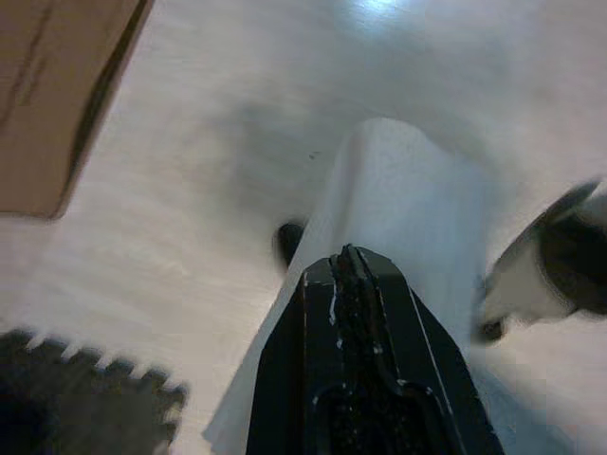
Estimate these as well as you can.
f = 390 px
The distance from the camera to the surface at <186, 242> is 57 centimetres.
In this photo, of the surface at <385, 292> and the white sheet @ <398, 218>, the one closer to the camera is the surface at <385, 292>.
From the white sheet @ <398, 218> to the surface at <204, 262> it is 49 centimetres.
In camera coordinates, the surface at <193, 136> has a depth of 59 centimetres.
